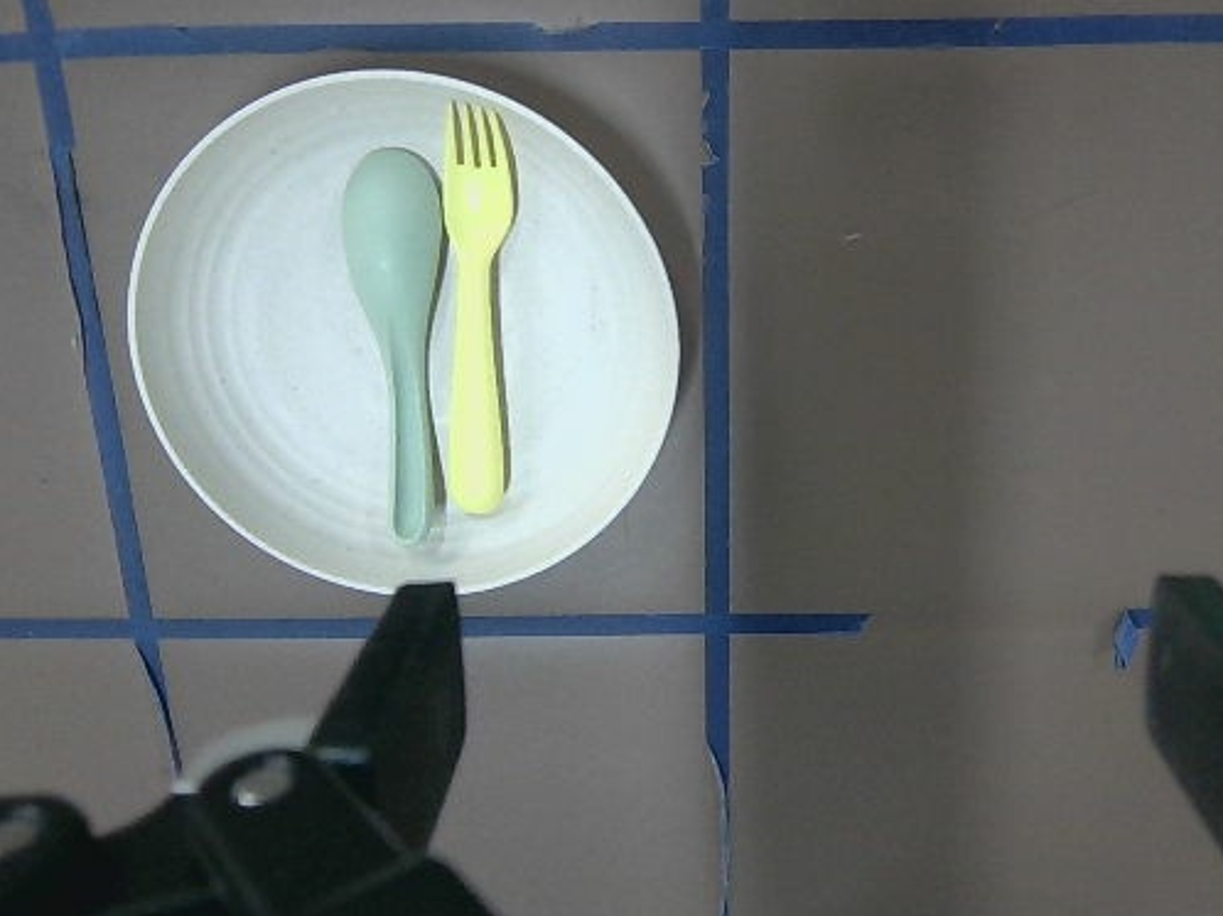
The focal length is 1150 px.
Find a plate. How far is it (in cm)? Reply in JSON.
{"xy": [254, 354], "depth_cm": 44.0}
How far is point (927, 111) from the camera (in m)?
0.417
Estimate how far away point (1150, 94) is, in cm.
41.5
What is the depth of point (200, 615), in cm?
47.8
